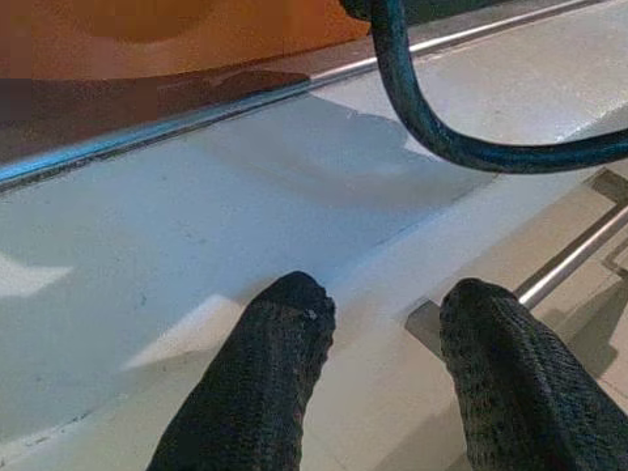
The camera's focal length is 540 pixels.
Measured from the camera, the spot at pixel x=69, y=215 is 12.2 centimetres away.
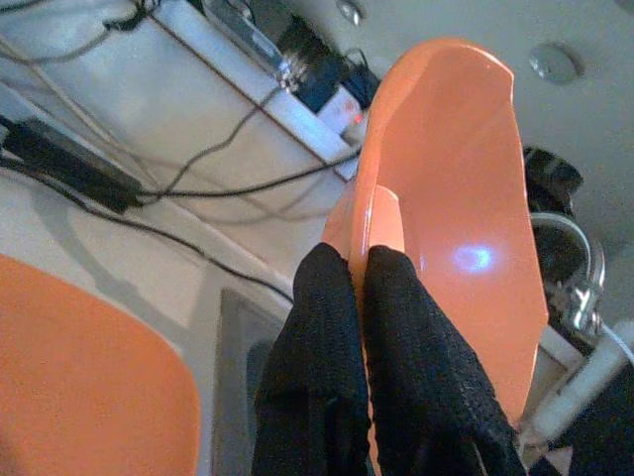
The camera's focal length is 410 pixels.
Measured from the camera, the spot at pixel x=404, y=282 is 7.7 centimetres away.
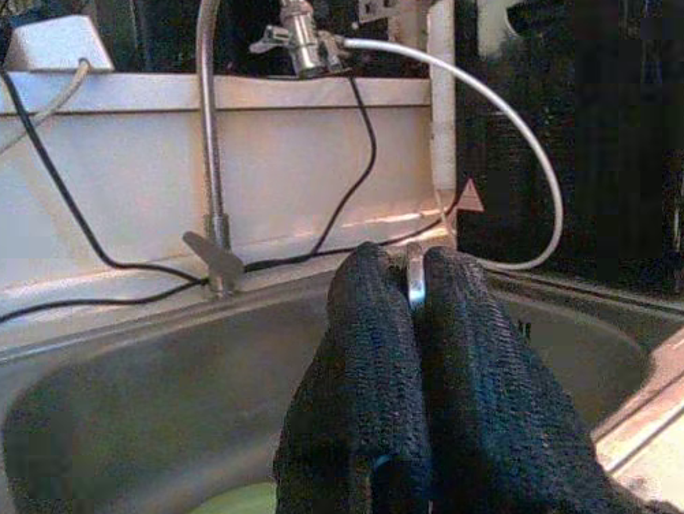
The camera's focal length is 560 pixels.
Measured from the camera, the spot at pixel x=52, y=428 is 43.4 centimetres away.
